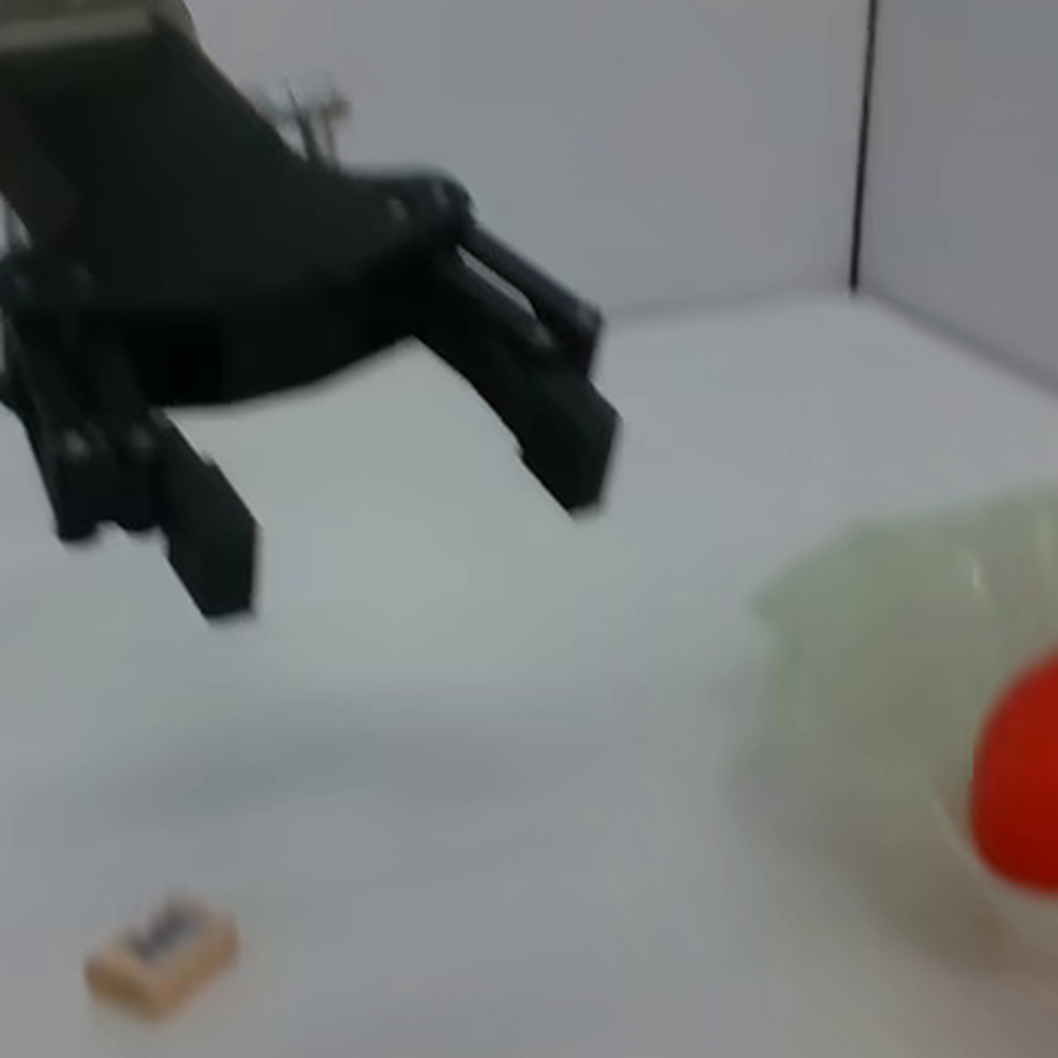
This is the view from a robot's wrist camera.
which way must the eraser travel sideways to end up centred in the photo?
right
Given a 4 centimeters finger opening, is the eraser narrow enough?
yes
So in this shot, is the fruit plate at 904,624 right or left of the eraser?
right
